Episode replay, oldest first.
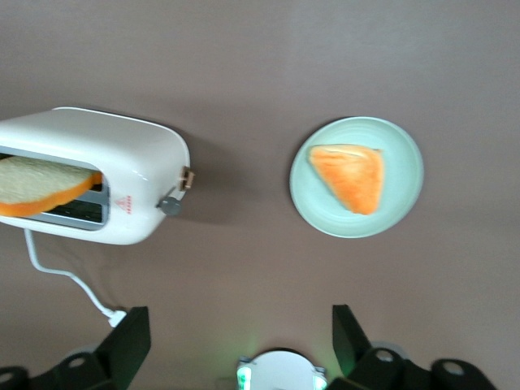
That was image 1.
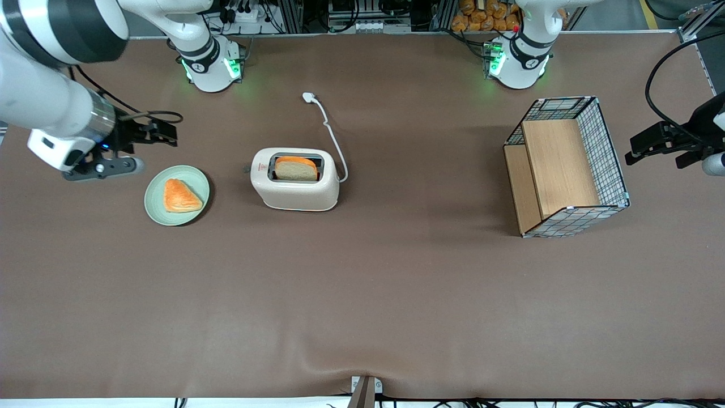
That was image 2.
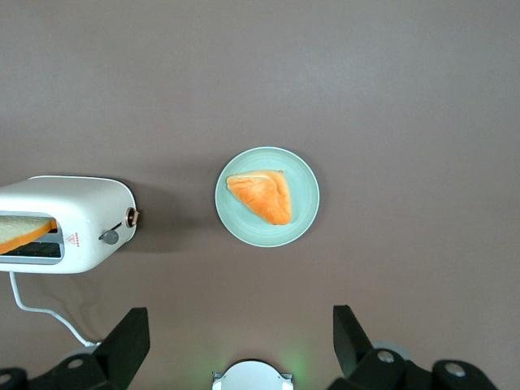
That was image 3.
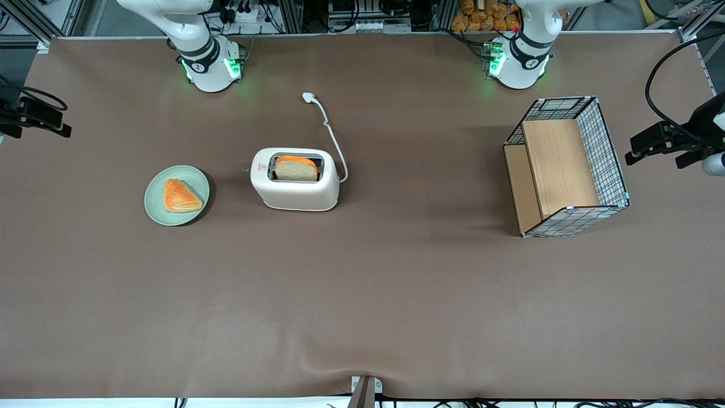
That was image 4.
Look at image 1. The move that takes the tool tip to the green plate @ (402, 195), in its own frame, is 9.1 inches right, 0.4 inches up and 13.8 inches forward.
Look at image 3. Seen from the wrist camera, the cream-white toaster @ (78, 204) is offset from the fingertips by 11.1 inches left.
